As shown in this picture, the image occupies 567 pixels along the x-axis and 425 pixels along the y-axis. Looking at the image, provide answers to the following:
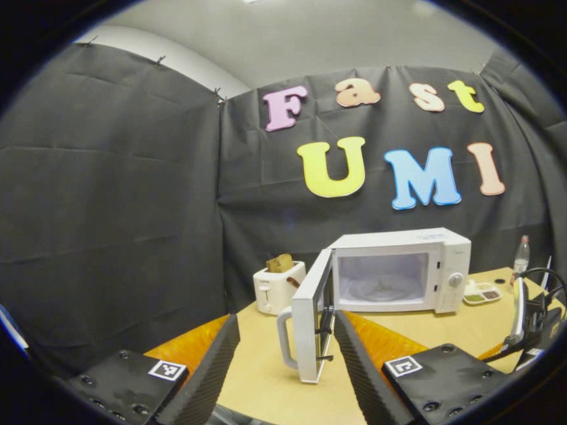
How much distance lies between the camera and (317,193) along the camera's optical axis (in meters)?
1.037

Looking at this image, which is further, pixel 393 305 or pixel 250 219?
pixel 250 219

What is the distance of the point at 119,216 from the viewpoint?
0.682 meters

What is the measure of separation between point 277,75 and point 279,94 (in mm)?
1894

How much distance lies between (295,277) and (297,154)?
734mm

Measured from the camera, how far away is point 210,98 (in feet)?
4.186

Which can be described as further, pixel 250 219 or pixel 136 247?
pixel 250 219

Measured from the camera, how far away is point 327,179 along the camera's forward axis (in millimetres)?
1026

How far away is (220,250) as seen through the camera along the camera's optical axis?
1.141 meters

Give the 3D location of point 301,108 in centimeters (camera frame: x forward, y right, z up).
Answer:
(115.4, 10.9, 74.0)

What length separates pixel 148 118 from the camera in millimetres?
835

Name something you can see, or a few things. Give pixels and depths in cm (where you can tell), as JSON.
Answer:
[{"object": "white microwave", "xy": [397, 270]}, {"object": "white toaster", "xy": [279, 287], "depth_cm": 67.4}, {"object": "bottle", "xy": [521, 254]}]

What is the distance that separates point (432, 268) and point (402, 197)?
499mm

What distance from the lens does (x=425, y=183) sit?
83.7 cm

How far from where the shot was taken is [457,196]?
2.512ft

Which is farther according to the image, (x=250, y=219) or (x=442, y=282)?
(x=250, y=219)

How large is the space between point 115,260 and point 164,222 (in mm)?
321

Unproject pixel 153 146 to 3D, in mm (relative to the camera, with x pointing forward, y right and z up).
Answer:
(868, -659, 392)
